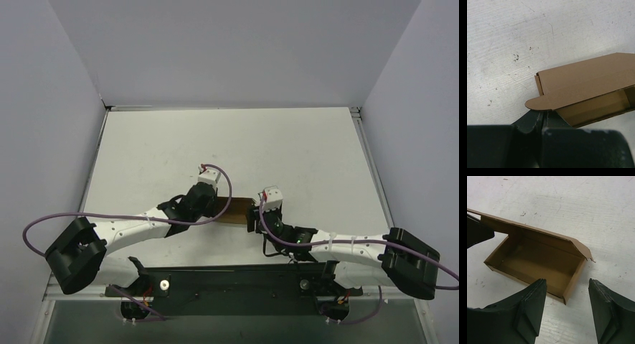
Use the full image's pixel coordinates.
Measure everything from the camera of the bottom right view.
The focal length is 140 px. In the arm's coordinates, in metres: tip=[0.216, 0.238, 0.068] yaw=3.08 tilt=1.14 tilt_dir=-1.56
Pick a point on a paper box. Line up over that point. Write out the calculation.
Paper box: pixel (537, 264)
Where the gripper would land: (570, 281)
Error right in the picture: about -0.056 m
Error up in the picture: about 0.031 m
Picture right, in the arm's axes = (cos(yaw), sin(yaw)) = (cos(3.08), sin(3.08)) = (-0.998, 0.062)
Picture up, in the arm's axes = (-sin(yaw), cos(yaw)) = (-0.062, -0.998)
Move = error right * picture right + error up * picture up = -0.056 * (-0.998, 0.062) + 0.031 * (-0.062, -0.998) = (0.054, -0.034) m
New position = tip + move = (0.216, 0.238) + (0.054, -0.034) = (0.270, 0.204) m
Distance to move = sqrt(0.054^2 + (-0.034)^2) = 0.064 m
Lined up before the move (within 0.02 m)? 0.064 >= 0.02, so no
